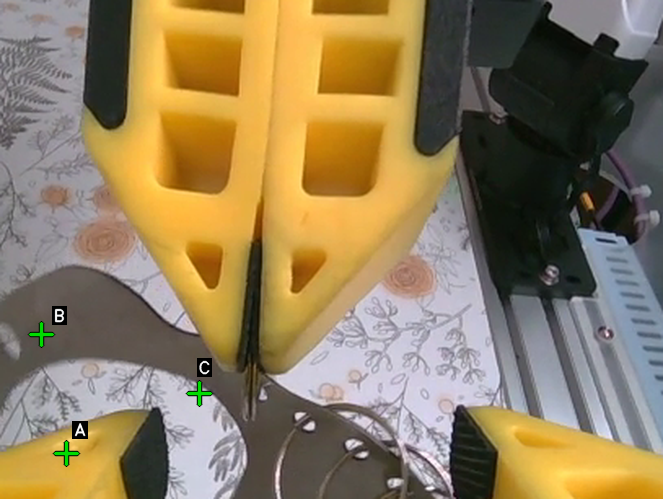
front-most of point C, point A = Point A.
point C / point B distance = 9.9 centimetres.
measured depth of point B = 36.0 centimetres.
